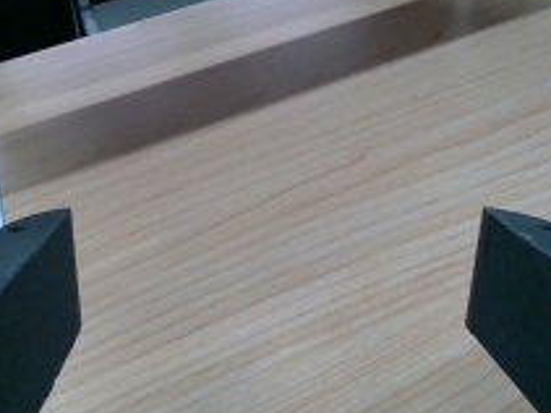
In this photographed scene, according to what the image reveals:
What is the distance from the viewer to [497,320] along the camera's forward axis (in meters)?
0.100

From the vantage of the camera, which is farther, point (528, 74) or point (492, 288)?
point (528, 74)

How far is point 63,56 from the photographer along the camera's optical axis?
0.590 m

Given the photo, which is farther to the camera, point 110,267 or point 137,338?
point 110,267

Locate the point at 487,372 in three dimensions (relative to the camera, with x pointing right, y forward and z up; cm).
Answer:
(7.0, 19.6, -5.5)

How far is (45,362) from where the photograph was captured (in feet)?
0.277

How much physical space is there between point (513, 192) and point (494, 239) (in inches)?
7.58

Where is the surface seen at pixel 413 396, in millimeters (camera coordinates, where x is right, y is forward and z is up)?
(45, 191, -62)

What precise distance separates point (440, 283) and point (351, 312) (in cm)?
3.8

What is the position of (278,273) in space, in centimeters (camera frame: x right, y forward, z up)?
(0.1, 25.1, -2.9)

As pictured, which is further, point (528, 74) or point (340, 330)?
point (528, 74)

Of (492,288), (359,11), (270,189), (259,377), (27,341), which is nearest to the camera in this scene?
(27,341)

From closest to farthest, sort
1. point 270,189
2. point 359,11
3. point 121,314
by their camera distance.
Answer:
point 121,314 < point 270,189 < point 359,11

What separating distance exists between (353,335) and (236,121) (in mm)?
210

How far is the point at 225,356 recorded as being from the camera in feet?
0.702

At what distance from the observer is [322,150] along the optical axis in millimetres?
338

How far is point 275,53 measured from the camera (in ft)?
1.601

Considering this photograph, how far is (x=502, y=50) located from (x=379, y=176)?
0.181 m

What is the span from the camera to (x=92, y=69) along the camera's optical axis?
1.764 feet

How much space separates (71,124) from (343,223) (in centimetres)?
25.6

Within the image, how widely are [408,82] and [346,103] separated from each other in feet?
0.160

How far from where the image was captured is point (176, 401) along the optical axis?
199 millimetres

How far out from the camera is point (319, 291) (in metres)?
0.238
